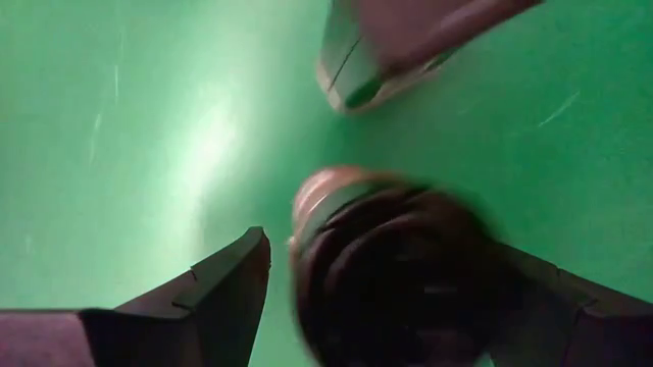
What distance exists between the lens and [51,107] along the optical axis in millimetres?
145

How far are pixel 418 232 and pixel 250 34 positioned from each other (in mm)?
124

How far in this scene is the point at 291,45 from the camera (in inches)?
6.06

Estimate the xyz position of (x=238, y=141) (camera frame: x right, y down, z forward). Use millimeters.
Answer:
(-43, -22, 156)

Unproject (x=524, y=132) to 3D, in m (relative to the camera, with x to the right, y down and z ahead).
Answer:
(0.103, -0.029, 0.173)

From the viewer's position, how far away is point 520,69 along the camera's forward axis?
0.553 feet

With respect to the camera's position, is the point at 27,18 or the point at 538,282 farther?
the point at 27,18

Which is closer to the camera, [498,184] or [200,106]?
[200,106]

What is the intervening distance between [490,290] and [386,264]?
28 millimetres

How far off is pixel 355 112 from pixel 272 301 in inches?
4.04

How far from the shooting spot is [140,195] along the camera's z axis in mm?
153

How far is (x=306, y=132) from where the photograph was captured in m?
0.159

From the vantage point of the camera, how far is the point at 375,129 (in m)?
0.163

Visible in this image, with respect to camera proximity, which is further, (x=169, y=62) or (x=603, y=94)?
(x=603, y=94)

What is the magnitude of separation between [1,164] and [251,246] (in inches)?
5.52

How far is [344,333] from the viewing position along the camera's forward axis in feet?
0.248

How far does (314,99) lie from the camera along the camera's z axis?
158 mm

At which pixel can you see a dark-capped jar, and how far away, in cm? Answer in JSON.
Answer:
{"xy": [383, 270], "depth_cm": 7.5}
